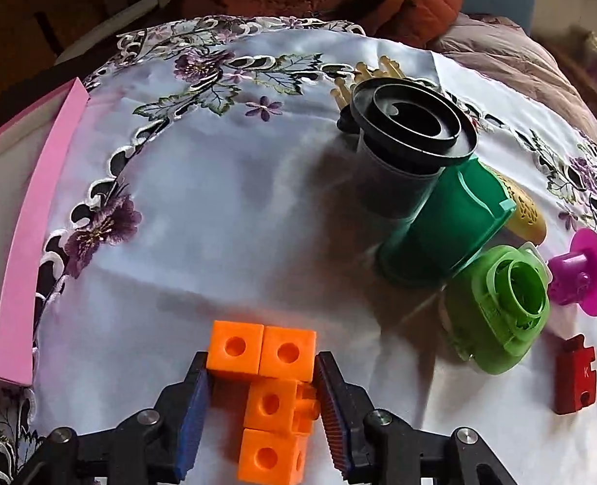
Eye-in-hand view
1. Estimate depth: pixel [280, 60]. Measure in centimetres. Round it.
25 centimetres
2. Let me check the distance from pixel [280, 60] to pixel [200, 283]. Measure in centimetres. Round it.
23 centimetres
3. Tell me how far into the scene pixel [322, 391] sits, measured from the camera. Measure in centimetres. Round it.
9 centimetres
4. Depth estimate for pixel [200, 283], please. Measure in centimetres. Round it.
13 centimetres
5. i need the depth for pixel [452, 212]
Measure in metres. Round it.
0.12 metres
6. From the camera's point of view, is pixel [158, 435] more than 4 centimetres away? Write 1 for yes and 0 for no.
1
